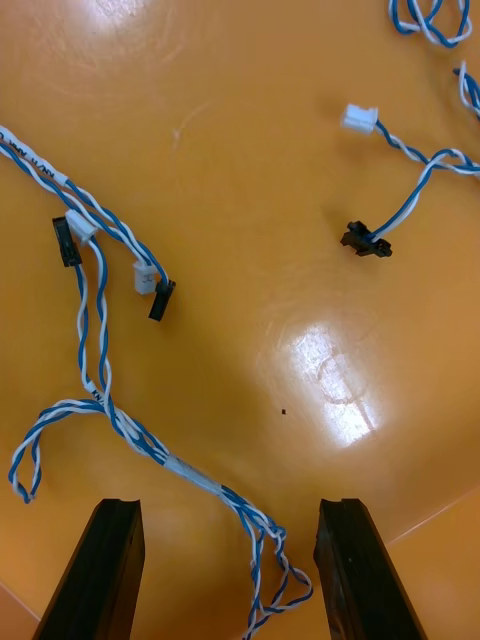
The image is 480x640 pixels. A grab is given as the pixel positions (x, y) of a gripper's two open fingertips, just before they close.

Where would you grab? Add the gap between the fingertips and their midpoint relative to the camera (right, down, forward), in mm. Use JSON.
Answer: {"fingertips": [[348, 169], [370, 81]], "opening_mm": 23, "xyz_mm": [35, -53, 108]}

